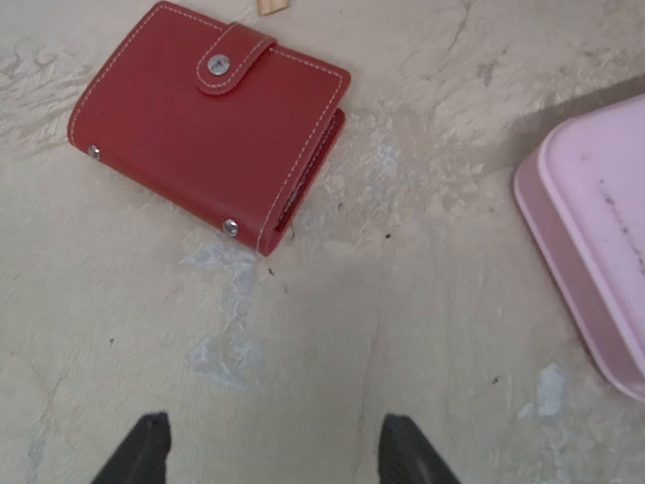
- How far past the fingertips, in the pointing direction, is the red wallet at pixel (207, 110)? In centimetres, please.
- 12.2 cm
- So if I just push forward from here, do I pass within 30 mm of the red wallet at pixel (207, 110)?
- No
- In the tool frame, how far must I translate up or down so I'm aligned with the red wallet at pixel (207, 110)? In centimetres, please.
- Up 3.1 cm
